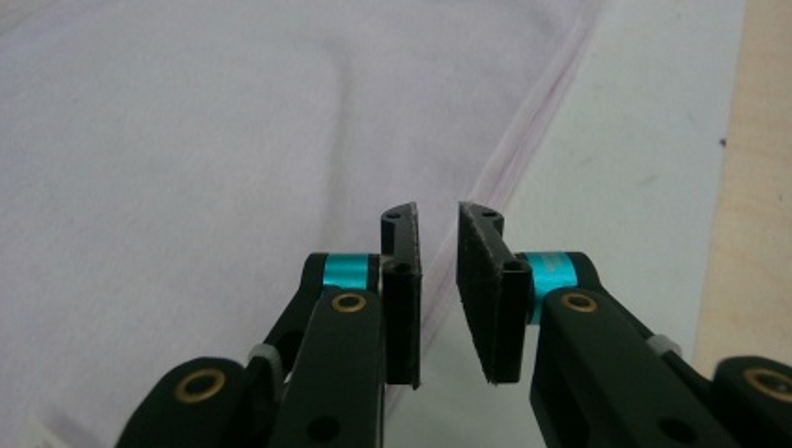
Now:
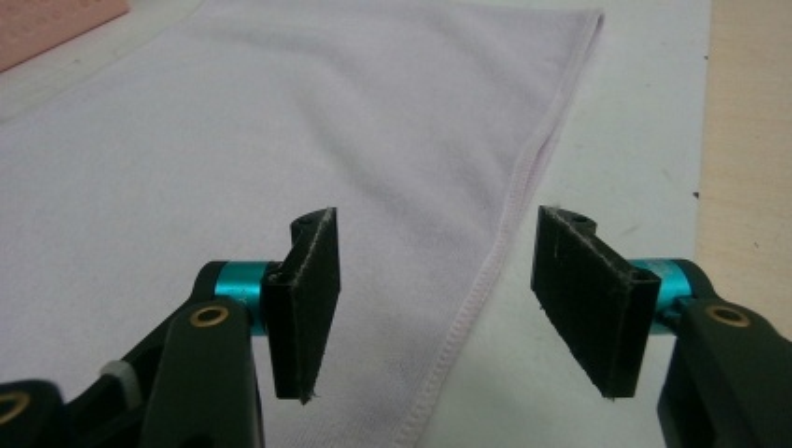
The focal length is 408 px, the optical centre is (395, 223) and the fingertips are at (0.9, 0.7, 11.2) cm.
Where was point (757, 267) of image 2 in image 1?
[778, 222]
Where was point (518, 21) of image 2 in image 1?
out of view
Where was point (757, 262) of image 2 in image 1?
[779, 216]
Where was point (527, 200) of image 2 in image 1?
[534, 144]
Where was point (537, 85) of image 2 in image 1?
[558, 8]
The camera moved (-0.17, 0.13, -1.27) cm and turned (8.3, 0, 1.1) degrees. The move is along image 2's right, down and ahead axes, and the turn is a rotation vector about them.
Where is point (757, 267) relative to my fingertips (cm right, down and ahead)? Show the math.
In image 1: (778, 222)
Lens distortion: small
Corrected for the turn = (778, 222) rotated by (-8.3, 0, -1.1) degrees = (782, 274)
Shift in x = 782 - 757 = 25 px
Pixels from centre = 782 - 395 = 387 px
Depth = (focal length * move right - pixels from centre * move ahead) / shift = (408 * (-0.17) - 387 * (-1.27)) / 25 = (-69.36 - (-491.49)) / 25 = 422.13 / 25 = 16.9 cm
Right of the camera: about 15.2 cm
Down from the camera: about 1.9 cm
From the fingertips = (right, down, depth) - fingertips = (15.2, 1.9, 16.9) - (0.9, 0.7, 11.2) = (14.3, 1.2, 5.7) cm
Between the fingers? no
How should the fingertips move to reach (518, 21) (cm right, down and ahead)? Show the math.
In image 1: out of view, so can't triangulate
Depth: about 30.8 cm
Right of the camera: about 9.4 cm
Down from the camera: about -15.4 cm
From the fingertips = (right, down, depth) - fingertips = (9.4, -15.4, 30.8) - (0.9, 0.7, 11.2) = (8.5, -16.1, 19.6) cm
Between the fingers? no
